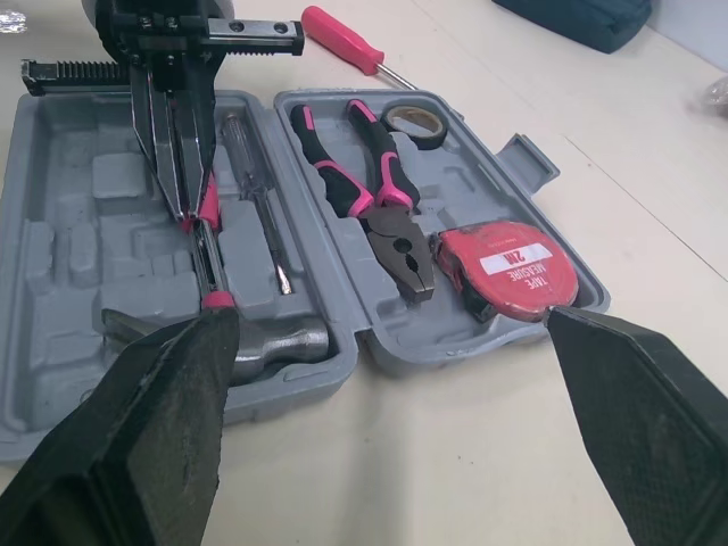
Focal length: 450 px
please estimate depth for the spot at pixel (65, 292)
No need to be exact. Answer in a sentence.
From where the picture was taken, the spot at pixel (65, 292) is about 0.17 m away.
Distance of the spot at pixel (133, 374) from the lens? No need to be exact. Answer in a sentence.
The spot at pixel (133, 374) lies at roughly 0.06 m from the camera.
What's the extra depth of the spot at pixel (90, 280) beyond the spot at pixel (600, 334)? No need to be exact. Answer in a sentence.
Depth-wise, the spot at pixel (90, 280) exceeds the spot at pixel (600, 334) by 0.09 m.
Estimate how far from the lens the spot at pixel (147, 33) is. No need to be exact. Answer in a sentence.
The photo places the spot at pixel (147, 33) at a depth of 0.19 m.
